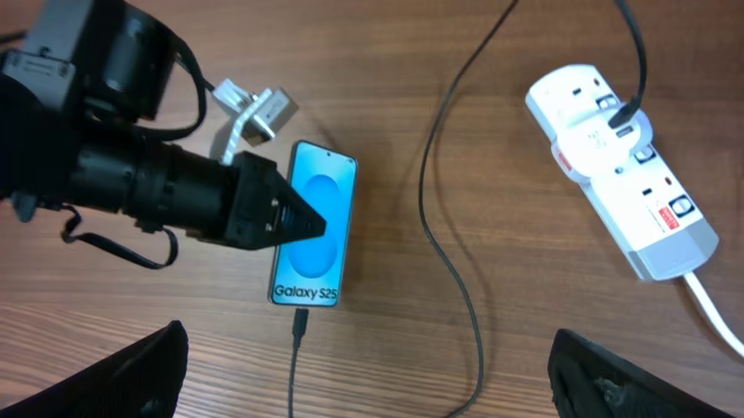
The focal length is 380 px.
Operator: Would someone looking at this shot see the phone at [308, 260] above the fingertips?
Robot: Yes.
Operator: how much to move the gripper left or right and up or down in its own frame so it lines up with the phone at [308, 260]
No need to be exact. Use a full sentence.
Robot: It's 6 cm to the left and 12 cm down in the gripper's frame.
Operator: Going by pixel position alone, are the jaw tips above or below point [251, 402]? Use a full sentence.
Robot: In the photo, the jaw tips are above point [251, 402].
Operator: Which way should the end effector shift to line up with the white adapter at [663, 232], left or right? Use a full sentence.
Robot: Relative to the gripper, the white adapter at [663, 232] is on the right.
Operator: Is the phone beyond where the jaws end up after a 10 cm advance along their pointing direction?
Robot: Yes
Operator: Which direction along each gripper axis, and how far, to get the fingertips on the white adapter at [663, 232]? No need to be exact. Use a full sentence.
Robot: It's 25 cm to the right, 8 cm down and 21 cm forward in the gripper's frame.
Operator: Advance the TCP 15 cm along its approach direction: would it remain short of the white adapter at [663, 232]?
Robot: Yes
